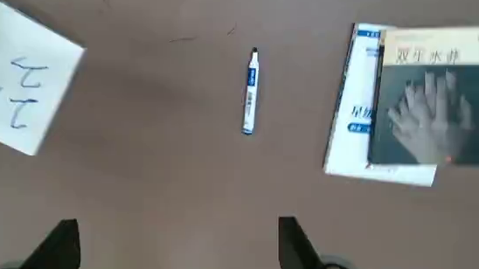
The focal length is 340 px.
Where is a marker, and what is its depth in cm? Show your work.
Pixel: (250, 102)
Edges: (247, 134), (256, 48)
Span in pixels = sqrt((256 - 247)**2 + (134 - 48)**2) = 86 px
True span ~ 13.5 cm
Distance from the camera = focal length * true span / span in pixels = 340 * 13.5 / 86 = 53.4 cm
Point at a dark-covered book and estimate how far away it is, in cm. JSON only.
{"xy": [432, 109], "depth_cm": 49.3}
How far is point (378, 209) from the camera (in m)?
0.568
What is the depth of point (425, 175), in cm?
53.8
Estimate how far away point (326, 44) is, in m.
0.505
